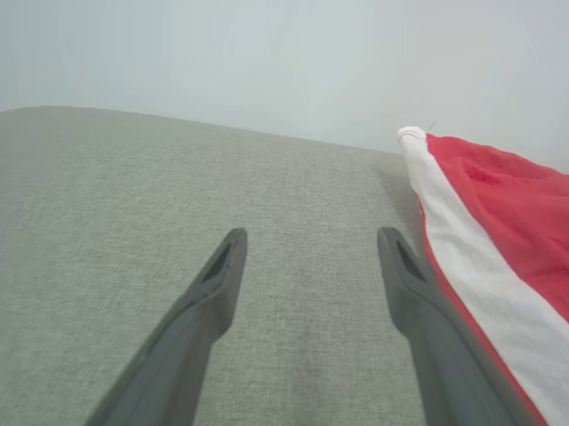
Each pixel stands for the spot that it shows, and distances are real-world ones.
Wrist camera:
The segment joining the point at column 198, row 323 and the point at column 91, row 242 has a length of 166 millimetres.
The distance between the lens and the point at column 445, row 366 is 62 millimetres.
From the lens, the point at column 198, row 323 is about 76 millimetres away.
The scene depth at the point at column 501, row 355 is 160 millimetres.
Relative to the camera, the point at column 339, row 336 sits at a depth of 173 millimetres.
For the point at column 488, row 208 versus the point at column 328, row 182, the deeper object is the point at column 328, row 182.
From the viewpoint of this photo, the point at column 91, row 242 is 209 millimetres away.
